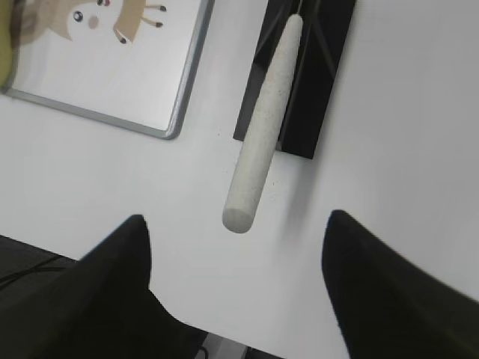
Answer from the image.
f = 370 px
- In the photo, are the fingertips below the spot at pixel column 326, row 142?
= yes
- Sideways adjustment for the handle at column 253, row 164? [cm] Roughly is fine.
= 1 right
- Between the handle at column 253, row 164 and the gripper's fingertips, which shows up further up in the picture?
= the handle at column 253, row 164
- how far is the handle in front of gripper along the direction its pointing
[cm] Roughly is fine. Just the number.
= 9
